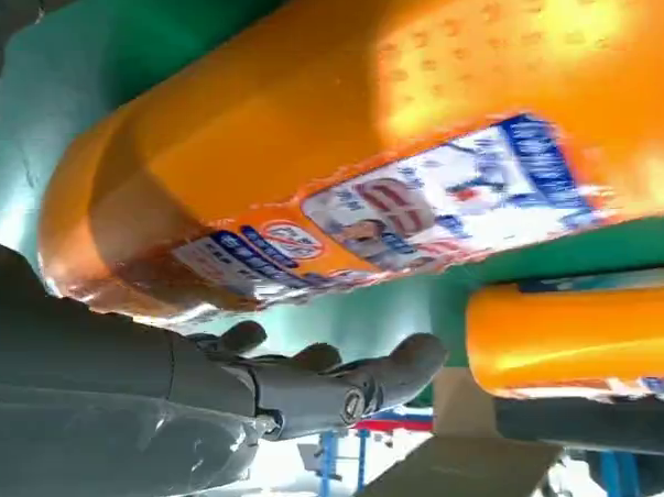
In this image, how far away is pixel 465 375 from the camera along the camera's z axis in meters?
0.833

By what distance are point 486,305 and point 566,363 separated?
0.187 ft

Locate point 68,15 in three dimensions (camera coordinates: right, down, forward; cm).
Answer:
(-7.4, -6.6, 13.1)

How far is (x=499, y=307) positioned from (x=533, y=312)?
2.1cm

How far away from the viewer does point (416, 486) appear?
665 millimetres

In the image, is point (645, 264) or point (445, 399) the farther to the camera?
point (445, 399)

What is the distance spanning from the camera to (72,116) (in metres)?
0.177

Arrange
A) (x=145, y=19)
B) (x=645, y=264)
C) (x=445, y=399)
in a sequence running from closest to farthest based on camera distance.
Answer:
(x=145, y=19) → (x=645, y=264) → (x=445, y=399)

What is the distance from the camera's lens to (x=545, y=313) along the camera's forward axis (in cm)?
28.6

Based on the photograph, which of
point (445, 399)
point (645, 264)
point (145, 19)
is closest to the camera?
point (145, 19)

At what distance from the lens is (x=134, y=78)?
15.5cm

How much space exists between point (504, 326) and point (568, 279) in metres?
0.047

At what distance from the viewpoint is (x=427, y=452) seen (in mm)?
762

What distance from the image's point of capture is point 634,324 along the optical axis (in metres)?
0.256

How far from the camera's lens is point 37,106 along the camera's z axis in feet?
0.563

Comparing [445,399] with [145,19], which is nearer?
[145,19]

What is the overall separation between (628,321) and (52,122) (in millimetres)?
292

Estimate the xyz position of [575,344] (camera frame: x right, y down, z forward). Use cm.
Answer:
(13.8, 5.5, 27.3)

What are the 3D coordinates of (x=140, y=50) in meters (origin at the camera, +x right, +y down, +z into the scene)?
(-0.059, -0.061, 0.143)

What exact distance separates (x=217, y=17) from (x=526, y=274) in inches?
9.61

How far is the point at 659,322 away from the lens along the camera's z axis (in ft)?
0.816

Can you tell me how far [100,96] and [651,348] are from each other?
282mm
